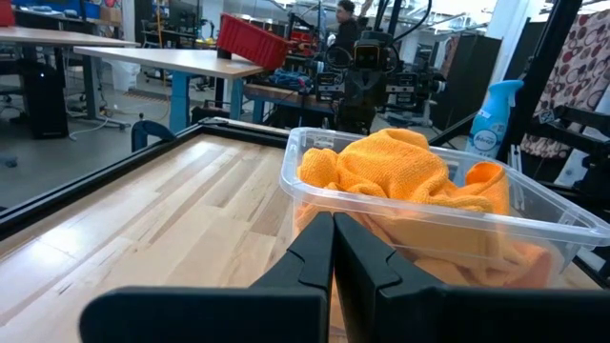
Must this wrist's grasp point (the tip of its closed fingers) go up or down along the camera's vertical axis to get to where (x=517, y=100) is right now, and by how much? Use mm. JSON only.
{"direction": "up", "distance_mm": 179}

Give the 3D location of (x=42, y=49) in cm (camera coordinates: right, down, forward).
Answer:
(-257.7, -122.3, 297.5)

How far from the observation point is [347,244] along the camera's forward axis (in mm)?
80

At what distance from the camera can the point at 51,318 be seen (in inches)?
10.01

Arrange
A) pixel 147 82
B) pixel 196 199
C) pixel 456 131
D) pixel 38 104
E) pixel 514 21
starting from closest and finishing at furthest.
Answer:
pixel 196 199, pixel 456 131, pixel 38 104, pixel 514 21, pixel 147 82

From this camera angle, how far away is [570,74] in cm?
193.5

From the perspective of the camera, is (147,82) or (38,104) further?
(147,82)

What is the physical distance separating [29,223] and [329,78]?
1.646ft

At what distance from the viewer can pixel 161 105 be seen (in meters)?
4.444

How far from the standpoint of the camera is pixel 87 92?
3.399 meters

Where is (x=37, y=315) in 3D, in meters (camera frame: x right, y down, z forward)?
(-0.225, 0.118, 0.255)

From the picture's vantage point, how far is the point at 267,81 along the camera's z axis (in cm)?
201.0

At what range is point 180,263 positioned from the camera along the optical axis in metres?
0.339

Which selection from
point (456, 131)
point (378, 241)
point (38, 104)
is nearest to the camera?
point (378, 241)

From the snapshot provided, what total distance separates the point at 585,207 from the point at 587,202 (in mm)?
13

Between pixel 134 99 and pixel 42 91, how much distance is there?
5.739 feet

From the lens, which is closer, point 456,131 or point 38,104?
point 456,131

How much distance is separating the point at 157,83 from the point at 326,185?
5.963m

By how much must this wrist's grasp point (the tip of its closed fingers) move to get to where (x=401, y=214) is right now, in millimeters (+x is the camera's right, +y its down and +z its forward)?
(53, 8, 97)

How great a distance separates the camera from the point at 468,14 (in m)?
3.704

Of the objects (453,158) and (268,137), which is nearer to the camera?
(453,158)

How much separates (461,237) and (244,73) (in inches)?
66.32

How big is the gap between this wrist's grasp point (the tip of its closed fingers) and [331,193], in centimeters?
10.1

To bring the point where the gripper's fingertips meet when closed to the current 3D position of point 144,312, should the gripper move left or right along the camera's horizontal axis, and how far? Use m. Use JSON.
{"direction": "left", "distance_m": 0.028}

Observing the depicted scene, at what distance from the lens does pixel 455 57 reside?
11.423 ft

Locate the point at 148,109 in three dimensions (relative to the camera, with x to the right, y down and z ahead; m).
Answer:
(-2.155, -0.888, 4.164)

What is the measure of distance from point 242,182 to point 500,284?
415 mm
